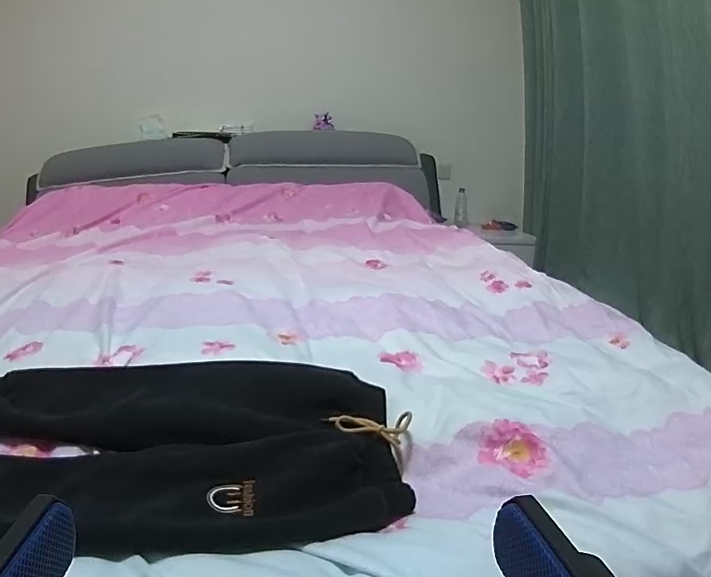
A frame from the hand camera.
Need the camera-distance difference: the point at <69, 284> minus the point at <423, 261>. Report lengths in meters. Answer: Roughly -0.246m.
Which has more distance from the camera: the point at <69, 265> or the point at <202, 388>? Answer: The point at <69, 265> is deeper.
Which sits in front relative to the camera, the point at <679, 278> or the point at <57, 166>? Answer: Going with the point at <679, 278>.
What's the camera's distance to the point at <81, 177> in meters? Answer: It's roughly 2.042m from the lens.
